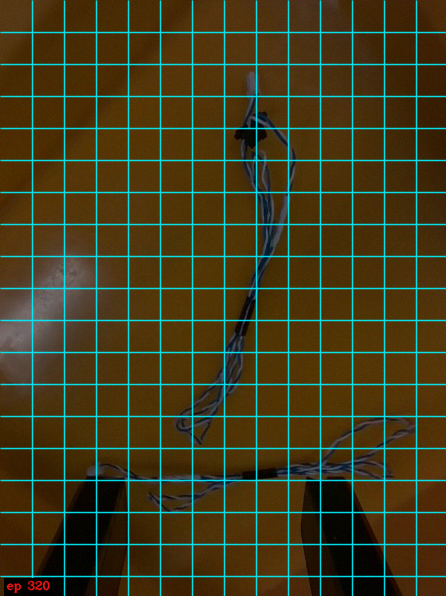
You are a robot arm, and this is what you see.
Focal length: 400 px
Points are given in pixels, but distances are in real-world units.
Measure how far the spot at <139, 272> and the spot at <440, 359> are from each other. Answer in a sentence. The real-world distance between the spot at <139, 272> and the spot at <440, 359> is approximately 158 millimeters.
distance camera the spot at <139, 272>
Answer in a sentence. In this image, the depth of the spot at <139, 272> is roughly 186 millimeters.
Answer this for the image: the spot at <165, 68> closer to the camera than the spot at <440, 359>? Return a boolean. True
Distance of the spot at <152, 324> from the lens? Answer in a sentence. From the lens, the spot at <152, 324> is about 194 millimeters away.
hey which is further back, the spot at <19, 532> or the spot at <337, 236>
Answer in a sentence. Of the pair the spot at <19, 532> and the spot at <337, 236>, the one farther out is the spot at <19, 532>.
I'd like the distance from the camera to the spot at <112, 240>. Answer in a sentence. In camera coordinates, the spot at <112, 240> has a depth of 181 millimeters.
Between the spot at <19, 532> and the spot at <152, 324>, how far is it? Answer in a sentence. The Euclidean distance from the spot at <152, 324> to the spot at <19, 532> measures 140 millimeters.
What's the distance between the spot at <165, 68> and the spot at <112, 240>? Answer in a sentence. Taking depth into account, the spot at <165, 68> and the spot at <112, 240> are 76 millimeters apart.
